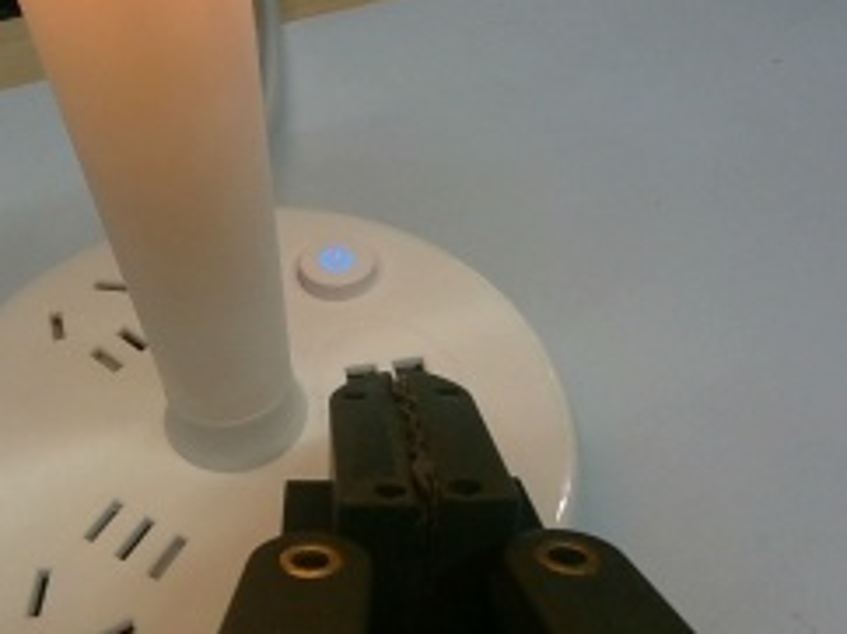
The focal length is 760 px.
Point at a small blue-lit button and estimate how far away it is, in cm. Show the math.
Position in the image: (334, 264)
Endpoints: (299, 271), (376, 271)
Size in pixels = 376 - 299 = 77 px
Real size ~ 1.5 cm
Depth = focal length * real size / size in pixels = 760 * 1.5 / 77 = 14.8 cm
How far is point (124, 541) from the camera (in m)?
0.118
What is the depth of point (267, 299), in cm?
10.7
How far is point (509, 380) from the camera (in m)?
0.135
